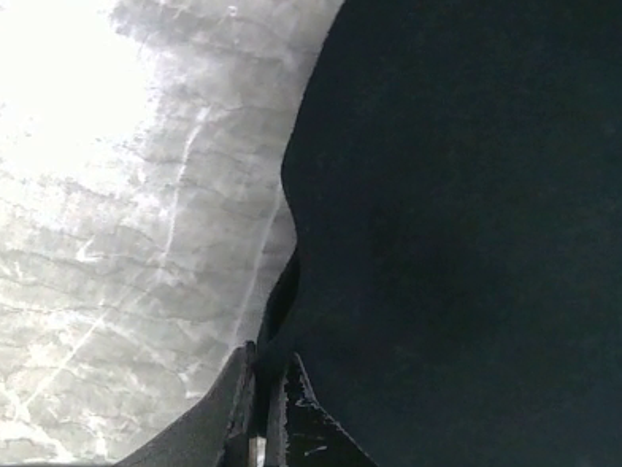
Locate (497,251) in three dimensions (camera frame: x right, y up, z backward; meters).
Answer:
(0.049, -0.005, -0.164)

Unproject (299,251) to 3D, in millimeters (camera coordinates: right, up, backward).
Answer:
(-3, -5, -157)

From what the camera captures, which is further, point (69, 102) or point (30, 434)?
point (30, 434)

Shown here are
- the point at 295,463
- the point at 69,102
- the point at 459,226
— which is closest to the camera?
the point at 295,463

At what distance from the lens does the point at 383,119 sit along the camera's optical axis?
14.6 centimetres

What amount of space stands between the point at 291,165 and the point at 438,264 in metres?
0.048

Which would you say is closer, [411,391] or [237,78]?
[237,78]

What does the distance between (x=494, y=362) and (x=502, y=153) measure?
0.064 meters

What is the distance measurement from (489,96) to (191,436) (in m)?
0.102

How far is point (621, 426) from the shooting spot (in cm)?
19.7

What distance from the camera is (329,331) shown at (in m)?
0.169

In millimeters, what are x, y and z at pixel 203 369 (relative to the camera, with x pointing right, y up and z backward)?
(-30, -38, -169)

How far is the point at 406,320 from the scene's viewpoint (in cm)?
17.1

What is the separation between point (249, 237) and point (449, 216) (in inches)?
1.99

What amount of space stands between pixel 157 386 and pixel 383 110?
0.095 m

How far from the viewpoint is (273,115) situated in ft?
0.464

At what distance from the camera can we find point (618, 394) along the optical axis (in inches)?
7.51

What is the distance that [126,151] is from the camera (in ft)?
0.463

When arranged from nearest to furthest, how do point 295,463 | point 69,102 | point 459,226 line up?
point 295,463 < point 69,102 < point 459,226

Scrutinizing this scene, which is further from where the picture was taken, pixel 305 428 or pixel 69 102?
pixel 69 102

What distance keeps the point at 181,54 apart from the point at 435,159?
6.3 cm

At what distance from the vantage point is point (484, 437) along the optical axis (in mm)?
192

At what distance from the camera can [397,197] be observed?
155mm
